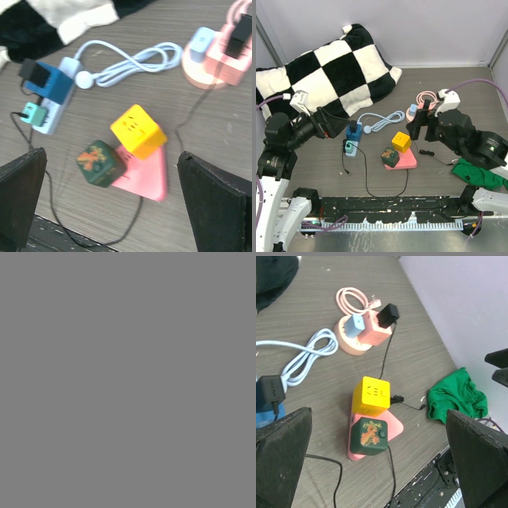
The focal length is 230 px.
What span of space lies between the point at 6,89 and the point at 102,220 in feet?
1.31

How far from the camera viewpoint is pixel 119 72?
46.3cm

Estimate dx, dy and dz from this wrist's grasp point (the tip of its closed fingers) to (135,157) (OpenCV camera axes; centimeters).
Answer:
(2.6, 3.5, 24.8)

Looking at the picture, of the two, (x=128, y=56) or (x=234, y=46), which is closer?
(x=234, y=46)

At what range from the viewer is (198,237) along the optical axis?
0.376 ft

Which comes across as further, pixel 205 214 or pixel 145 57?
pixel 145 57

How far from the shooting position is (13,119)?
0.53 m

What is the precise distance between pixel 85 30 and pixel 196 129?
333 mm

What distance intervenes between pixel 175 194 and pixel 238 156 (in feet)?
0.41

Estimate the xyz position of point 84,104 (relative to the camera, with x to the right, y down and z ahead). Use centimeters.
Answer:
(-9.0, -4.6, 48.9)

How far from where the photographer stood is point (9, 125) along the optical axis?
53.3cm

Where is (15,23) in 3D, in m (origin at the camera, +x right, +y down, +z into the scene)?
(-0.236, -0.218, 0.473)

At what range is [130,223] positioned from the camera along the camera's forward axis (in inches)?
16.14

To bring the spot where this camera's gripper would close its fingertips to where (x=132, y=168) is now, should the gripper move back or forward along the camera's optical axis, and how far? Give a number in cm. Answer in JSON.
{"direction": "forward", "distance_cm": 24.3}

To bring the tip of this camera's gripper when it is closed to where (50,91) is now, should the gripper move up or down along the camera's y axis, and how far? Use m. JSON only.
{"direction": "up", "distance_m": 0.083}

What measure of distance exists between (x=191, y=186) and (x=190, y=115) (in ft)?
1.03

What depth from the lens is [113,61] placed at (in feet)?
1.61

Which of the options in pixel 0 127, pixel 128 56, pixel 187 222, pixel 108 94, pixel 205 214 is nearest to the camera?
pixel 205 214

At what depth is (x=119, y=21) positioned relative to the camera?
1.667 ft

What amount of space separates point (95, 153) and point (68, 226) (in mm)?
185

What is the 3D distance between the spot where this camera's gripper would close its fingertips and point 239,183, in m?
0.08

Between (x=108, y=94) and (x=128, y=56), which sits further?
(x=108, y=94)

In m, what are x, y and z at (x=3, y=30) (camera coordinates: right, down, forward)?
(-0.265, -0.208, 0.479)

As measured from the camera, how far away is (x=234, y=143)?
1.293ft

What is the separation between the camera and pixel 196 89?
1.416 feet

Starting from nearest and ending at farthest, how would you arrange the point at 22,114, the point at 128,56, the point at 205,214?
the point at 205,214
the point at 22,114
the point at 128,56
